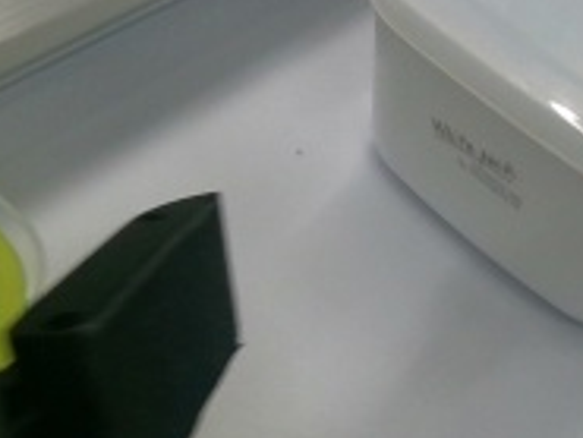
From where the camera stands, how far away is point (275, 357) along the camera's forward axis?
167mm

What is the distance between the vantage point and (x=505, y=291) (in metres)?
0.18

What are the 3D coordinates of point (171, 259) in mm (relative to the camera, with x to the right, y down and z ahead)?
(-14, 5, 90)

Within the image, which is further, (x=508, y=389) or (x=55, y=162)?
(x=55, y=162)

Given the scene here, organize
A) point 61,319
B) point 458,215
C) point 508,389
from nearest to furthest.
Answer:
point 61,319 → point 508,389 → point 458,215

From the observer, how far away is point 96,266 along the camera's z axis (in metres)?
0.09

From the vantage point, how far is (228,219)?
0.19 meters

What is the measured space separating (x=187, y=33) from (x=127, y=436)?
185mm

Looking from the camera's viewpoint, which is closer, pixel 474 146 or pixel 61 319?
pixel 61 319

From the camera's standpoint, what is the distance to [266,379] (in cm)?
16.3

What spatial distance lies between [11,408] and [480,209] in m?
0.12

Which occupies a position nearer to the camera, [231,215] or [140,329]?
[140,329]

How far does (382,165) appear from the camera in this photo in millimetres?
205

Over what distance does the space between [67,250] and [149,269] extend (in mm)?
110

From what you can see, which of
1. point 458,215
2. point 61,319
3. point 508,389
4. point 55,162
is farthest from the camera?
point 55,162

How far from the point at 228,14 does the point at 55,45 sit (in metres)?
0.06

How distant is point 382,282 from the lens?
0.587ft

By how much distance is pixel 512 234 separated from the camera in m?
0.17

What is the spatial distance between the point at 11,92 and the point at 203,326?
15.3 cm

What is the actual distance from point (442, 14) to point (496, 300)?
7.4 cm

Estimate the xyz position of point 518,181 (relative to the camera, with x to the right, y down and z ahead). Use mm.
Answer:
(52, -9, 153)

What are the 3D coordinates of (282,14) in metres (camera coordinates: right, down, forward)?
(-0.002, -0.071, 0.249)

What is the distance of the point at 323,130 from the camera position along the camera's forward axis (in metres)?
0.21
